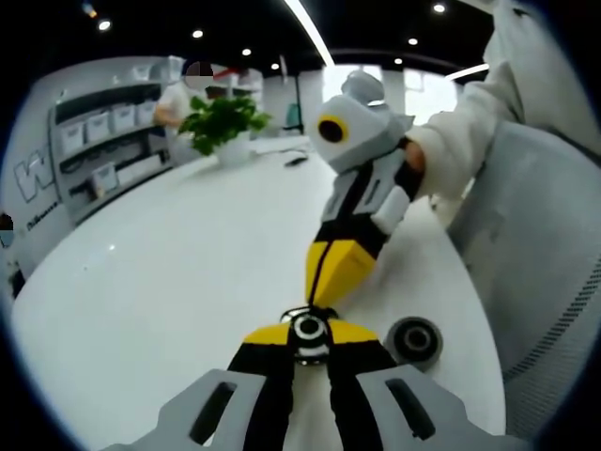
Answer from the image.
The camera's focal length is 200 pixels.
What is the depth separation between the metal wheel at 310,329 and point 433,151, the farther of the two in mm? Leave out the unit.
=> 37
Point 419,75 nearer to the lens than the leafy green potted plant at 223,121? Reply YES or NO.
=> NO
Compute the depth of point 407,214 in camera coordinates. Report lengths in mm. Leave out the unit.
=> 286
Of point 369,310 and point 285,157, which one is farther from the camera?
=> point 285,157
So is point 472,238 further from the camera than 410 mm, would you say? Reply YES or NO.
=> NO
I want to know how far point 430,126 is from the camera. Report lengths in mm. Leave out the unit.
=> 172
